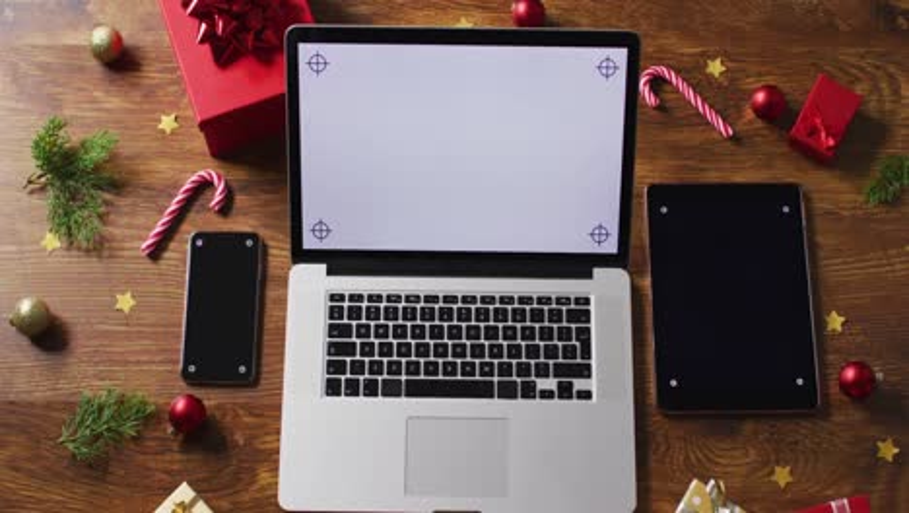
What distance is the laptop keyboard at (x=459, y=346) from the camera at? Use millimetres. 1817
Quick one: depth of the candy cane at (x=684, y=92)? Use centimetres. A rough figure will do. 192
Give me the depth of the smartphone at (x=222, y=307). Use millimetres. 1850
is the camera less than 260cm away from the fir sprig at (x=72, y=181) Yes.
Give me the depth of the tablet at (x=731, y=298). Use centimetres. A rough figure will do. 185
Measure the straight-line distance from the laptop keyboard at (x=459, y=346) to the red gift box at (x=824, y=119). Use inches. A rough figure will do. 18
